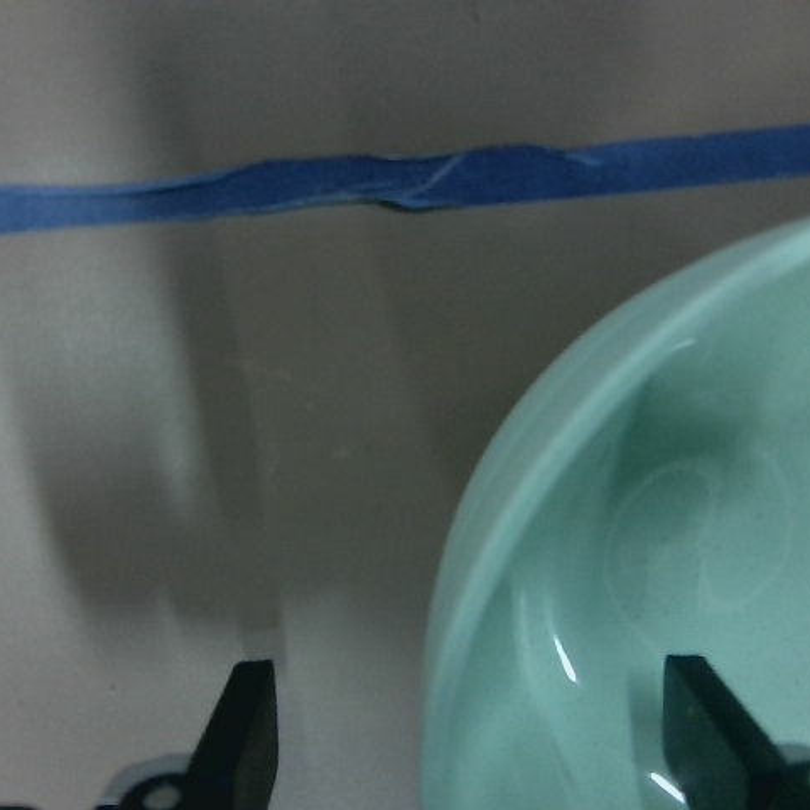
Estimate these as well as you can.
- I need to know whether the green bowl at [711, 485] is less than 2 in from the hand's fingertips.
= no
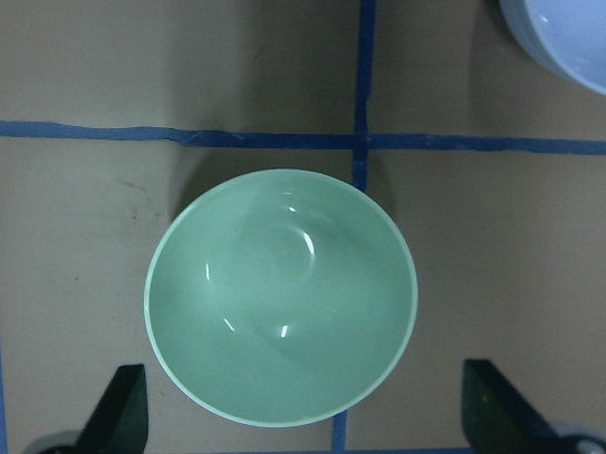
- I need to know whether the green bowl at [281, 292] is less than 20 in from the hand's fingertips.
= yes
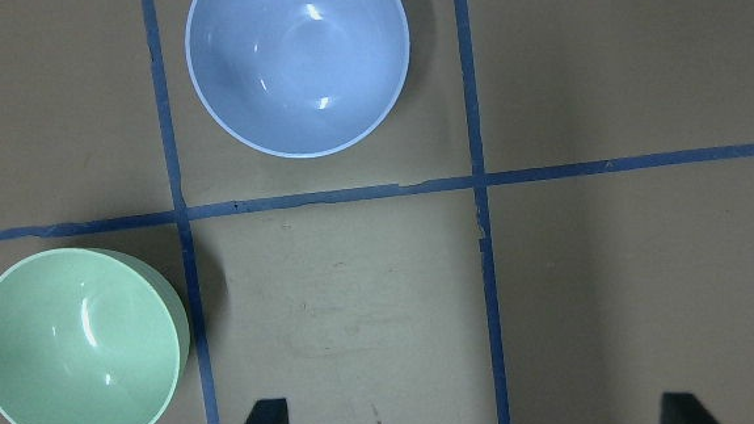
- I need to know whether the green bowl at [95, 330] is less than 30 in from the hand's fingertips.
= yes
